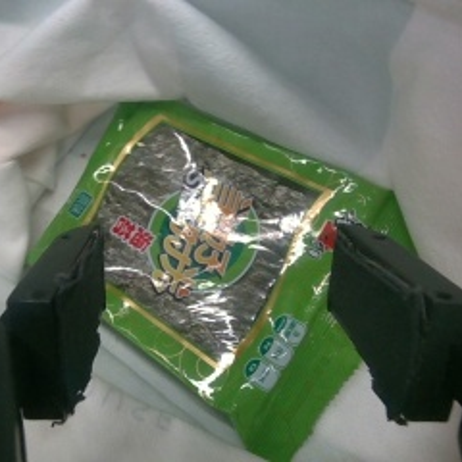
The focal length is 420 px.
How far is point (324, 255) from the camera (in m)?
0.162
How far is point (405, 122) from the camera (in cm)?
15.0
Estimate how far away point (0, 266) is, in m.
0.191
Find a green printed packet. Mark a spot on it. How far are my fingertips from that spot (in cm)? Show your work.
Where the fingertips would meet: at (215, 254), depth: about 11.2 cm
Green printed packet: at (218, 208), depth: about 18.4 cm
Ahead = object depth - fingertip depth = 18.4 - 11.2 = 7.2 cm
Right of the fingertips: about 0.7 cm
Down from the fingertips: about -1.6 cm
Total distance = sqrt(ahead^2 + right^2 + down^2) = sqrt(7.2^2 + 0.7^2 + (-1.6)^2) = 7.4 cm
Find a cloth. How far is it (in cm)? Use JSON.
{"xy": [428, 91], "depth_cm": 13.3}
